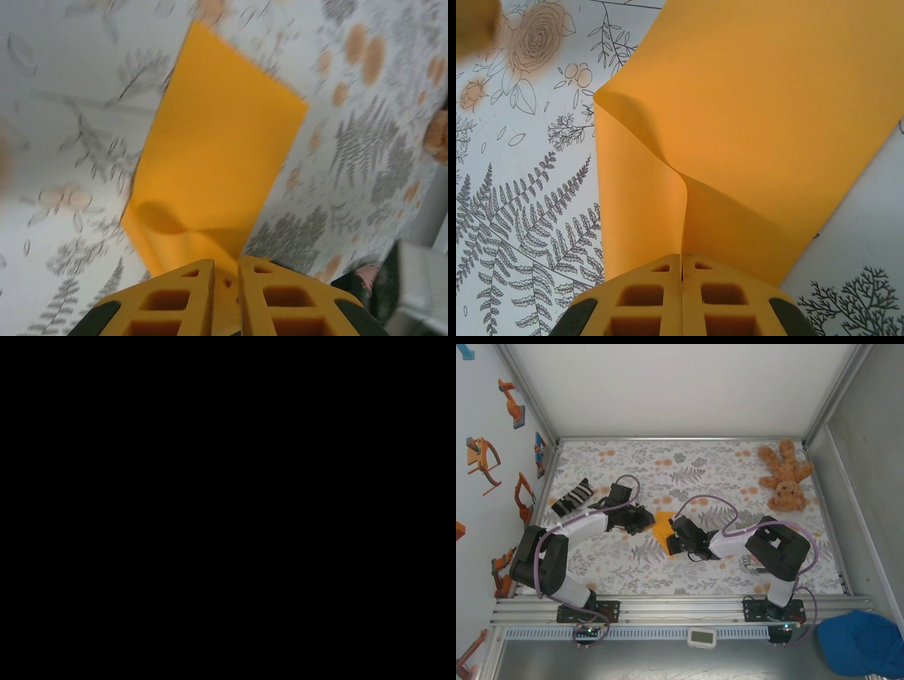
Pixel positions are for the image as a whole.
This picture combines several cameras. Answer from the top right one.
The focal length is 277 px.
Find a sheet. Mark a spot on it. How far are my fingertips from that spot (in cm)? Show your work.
Where the fingertips would meet: pixel (682, 268), depth ≈ 9.4 cm
Sheet: pixel (757, 105), depth ≈ 9.4 cm
Forward = object depth − fingertip depth = 9.4 − 9.4 = 0.0 cm
Right of the fingertips ≈ 2.5 cm
Down from the fingertips ≈ -5.5 cm
Total distance = √(forward² + right² + down²) = √(0.0² + 2.5² + (-5.5)²) = 6.0 cm
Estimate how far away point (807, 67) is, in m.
0.089
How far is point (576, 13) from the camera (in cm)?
14.1
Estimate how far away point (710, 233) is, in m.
0.093
